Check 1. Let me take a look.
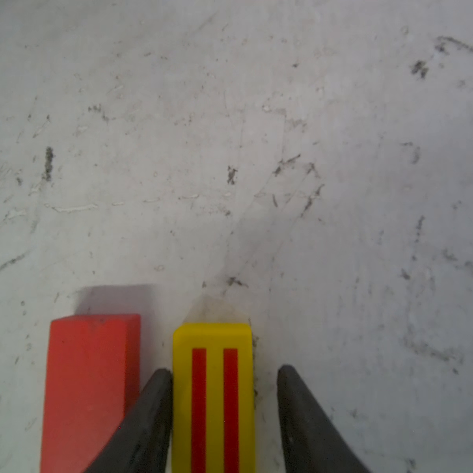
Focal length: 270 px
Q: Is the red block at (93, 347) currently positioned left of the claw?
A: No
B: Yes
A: B: Yes
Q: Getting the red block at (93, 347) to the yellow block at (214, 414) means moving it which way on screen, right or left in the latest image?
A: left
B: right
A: B: right
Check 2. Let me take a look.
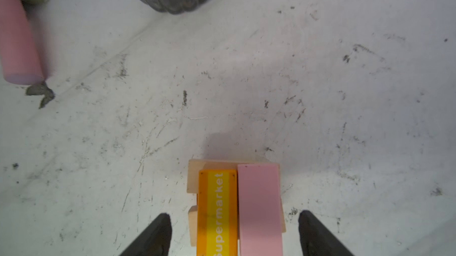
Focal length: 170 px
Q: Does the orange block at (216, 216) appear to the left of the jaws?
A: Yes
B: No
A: A: Yes
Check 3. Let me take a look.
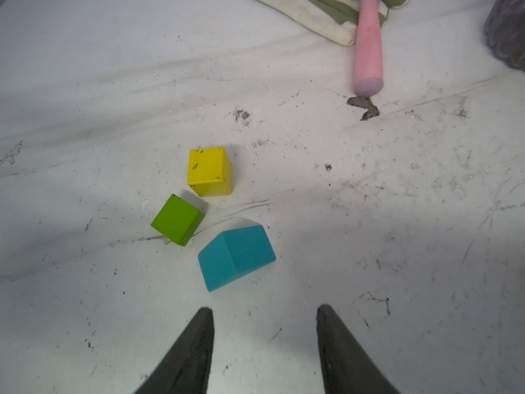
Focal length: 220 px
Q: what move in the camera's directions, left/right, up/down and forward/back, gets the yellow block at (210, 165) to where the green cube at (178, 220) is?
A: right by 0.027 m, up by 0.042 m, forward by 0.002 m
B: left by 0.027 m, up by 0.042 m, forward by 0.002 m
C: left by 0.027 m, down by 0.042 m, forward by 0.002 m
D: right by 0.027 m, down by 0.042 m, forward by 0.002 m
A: C: left by 0.027 m, down by 0.042 m, forward by 0.002 m
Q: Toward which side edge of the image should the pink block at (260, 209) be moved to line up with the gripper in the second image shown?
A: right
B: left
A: B: left
